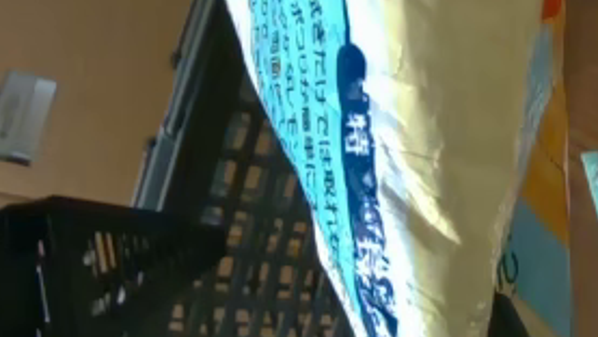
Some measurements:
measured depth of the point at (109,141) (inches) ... 35.2
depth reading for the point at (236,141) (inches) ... 20.2
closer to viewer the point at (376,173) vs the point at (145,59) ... point at (376,173)
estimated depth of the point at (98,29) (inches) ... 33.9
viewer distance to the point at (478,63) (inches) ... 2.4
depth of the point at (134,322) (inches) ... 13.1
